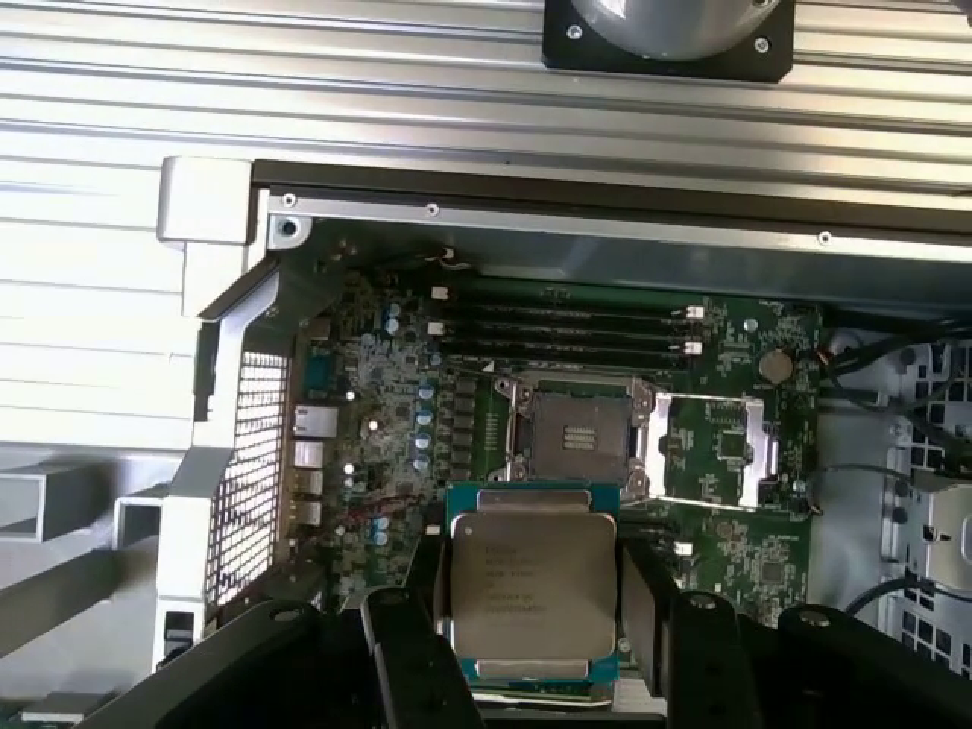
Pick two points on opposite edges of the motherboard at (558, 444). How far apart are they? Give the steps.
Physical size ≈ 30.0 cm
Edge pixels: (298, 435), (814, 453)
Apparent size = sqrt((814 - 298)^2 + (453 - 435)^2) = 516 px
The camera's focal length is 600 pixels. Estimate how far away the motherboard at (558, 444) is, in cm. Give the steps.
Depth = focal length * physical size / apparent size = 600 * 30.0 / 516 = 34.9 cm
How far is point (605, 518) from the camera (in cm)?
15.6
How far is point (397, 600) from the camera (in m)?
0.113
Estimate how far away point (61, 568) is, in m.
0.333
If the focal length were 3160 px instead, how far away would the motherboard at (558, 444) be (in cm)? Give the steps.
Depth = focal length * physical size / apparent size = 3160 * 30.0 / 516 = 183.7 cm
